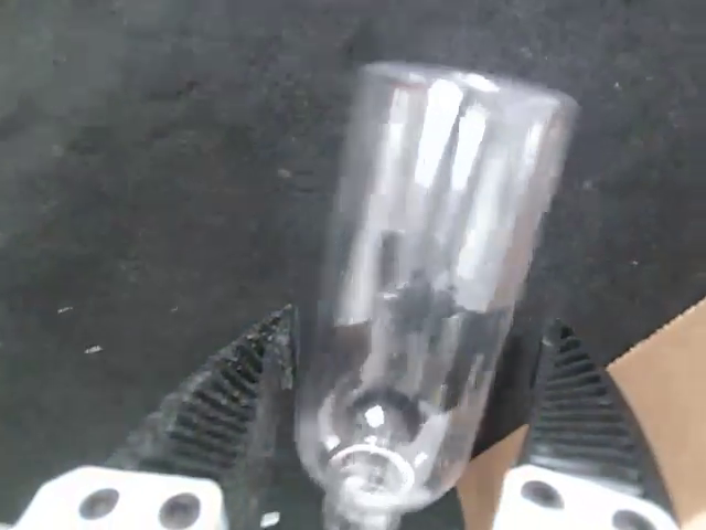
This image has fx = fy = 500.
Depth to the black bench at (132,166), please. 124mm
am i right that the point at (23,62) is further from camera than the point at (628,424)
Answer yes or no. yes
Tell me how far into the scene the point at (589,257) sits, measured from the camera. 131mm
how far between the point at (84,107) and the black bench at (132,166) 17mm
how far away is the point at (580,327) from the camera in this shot 136mm
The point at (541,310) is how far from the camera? 134mm
